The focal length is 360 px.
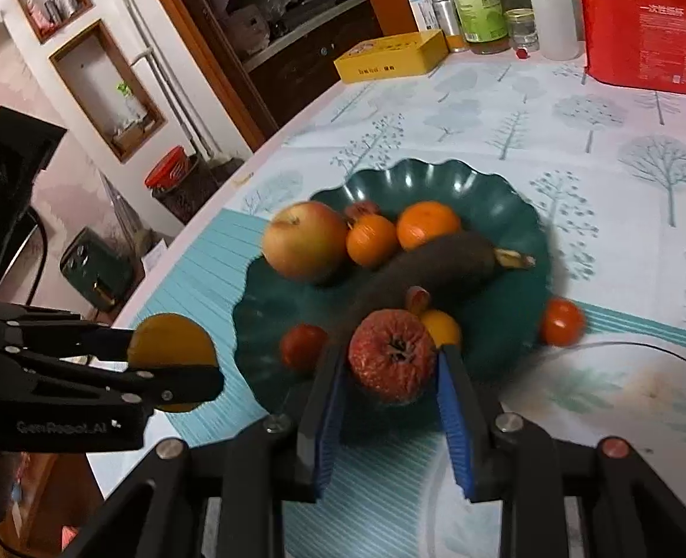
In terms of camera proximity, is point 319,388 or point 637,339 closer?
point 319,388

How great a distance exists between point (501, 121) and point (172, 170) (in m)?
1.218

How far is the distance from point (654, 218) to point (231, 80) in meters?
1.273

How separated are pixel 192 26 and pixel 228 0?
0.654ft

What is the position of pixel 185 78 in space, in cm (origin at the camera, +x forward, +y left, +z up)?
(118.1, 65.6, 77.3)

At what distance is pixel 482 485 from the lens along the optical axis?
0.064 m

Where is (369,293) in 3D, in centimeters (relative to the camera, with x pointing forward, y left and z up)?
(19.8, -1.4, -0.8)

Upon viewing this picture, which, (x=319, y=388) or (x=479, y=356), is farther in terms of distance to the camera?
(x=479, y=356)

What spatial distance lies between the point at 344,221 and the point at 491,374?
160 mm

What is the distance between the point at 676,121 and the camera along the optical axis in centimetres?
22.8

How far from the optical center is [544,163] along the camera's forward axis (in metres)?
0.276

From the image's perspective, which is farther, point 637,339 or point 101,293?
point 101,293

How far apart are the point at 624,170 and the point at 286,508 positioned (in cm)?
37.3

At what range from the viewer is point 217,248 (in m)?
0.417

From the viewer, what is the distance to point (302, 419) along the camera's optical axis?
85mm

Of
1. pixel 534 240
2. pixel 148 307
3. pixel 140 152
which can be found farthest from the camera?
pixel 140 152

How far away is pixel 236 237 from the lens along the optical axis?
0.413 meters

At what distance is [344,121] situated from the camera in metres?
0.485

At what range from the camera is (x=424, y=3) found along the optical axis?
0.496m

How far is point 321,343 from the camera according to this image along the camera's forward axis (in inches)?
9.24

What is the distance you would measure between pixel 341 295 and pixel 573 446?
220mm

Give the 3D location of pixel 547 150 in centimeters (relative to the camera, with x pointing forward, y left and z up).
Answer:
(28.3, -19.0, 12.0)

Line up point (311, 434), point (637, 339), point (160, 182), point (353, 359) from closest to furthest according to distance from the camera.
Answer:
point (311, 434)
point (353, 359)
point (637, 339)
point (160, 182)
